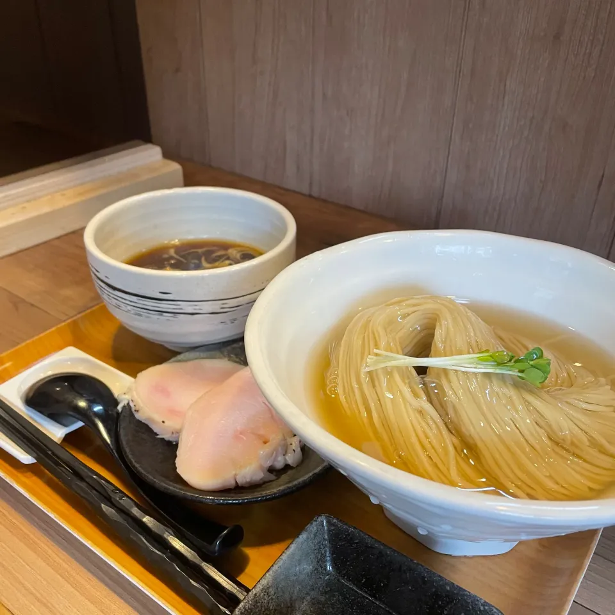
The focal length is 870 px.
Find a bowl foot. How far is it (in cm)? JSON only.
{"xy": [450, 542], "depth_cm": 42.6}
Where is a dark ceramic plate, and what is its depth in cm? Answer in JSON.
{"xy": [164, 453], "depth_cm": 47.2}
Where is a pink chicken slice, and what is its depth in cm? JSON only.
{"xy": [233, 437], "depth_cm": 46.5}
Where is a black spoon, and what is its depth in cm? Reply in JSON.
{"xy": [104, 425], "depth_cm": 49.3}
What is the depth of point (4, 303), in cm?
61.8
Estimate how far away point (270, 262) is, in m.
0.52
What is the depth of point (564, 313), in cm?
49.0
